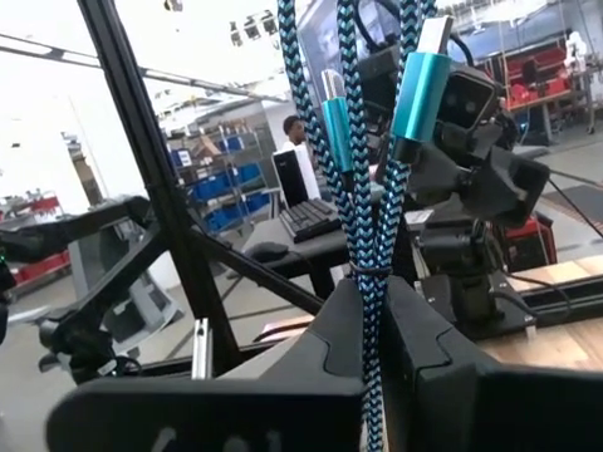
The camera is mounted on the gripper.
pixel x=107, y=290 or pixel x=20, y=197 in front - pixel x=107, y=290
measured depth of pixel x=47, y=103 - 386 cm
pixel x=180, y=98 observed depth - 459 cm
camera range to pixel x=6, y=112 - 383 cm
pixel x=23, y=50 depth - 336 cm
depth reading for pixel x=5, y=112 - 383 cm
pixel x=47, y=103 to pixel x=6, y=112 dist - 36 cm
